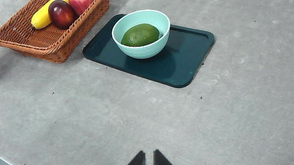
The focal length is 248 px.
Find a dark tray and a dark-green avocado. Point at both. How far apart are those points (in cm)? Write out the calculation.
Dark tray: pixel (187, 56), depth ≈ 51.2 cm
Dark-green avocado: pixel (141, 34), depth ≈ 50.1 cm
Difference across the image ≈ 10.6 cm
Depth difference = 51.2 - 50.1 = 1.1 cm
Distance = √(difference across the image² + depth difference²) = √(10.6² + 1.1²) = 10.7 cm
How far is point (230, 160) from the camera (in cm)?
37.2
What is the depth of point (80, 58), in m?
0.570
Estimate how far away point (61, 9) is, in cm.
58.7
